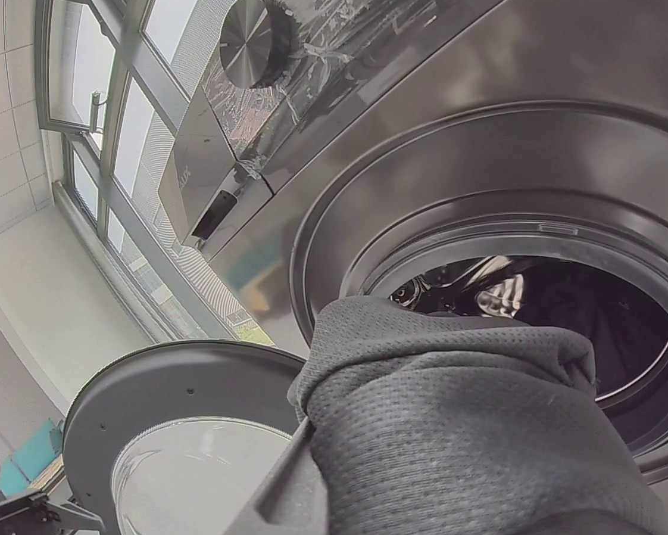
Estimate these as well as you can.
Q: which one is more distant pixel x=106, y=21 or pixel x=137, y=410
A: Pixel x=106, y=21
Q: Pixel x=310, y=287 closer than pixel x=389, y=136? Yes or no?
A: No
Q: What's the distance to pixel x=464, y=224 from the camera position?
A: 181 millimetres
